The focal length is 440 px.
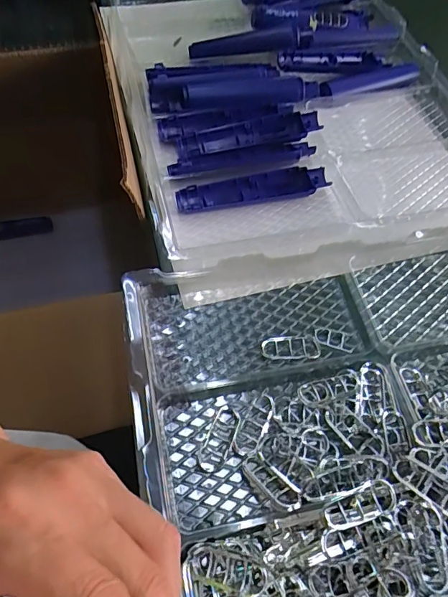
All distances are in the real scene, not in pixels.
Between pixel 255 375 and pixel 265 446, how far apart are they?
0.060 metres

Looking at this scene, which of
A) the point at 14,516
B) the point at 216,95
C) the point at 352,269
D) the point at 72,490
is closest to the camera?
the point at 14,516

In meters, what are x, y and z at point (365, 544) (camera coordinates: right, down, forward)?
(0.098, 0.169, 0.305)

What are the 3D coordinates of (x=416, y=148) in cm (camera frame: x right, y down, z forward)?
(24.3, -18.9, 55.9)

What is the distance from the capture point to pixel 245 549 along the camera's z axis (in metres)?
0.304

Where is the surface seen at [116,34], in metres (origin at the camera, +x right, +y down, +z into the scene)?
(-0.156, -0.384, 0.647)

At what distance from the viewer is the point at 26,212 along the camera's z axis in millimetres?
874

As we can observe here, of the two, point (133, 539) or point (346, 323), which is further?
point (346, 323)

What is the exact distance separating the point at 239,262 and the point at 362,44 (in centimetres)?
45.2

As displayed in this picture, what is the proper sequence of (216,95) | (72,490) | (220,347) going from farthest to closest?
(216,95) → (220,347) → (72,490)

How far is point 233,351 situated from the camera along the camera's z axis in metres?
0.399

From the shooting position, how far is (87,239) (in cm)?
87.7

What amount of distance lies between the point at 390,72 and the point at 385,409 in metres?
0.512

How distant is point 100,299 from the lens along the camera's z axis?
0.568m

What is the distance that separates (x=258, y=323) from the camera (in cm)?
41.5

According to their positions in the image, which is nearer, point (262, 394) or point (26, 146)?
point (262, 394)

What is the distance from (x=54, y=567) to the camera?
5.82 inches

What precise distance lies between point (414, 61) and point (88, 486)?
2.299ft

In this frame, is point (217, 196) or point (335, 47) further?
point (335, 47)

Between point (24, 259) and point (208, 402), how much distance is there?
2.060 ft

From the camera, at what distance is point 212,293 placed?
1.400ft

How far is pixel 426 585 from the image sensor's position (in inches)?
11.59

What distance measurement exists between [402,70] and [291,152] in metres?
0.271
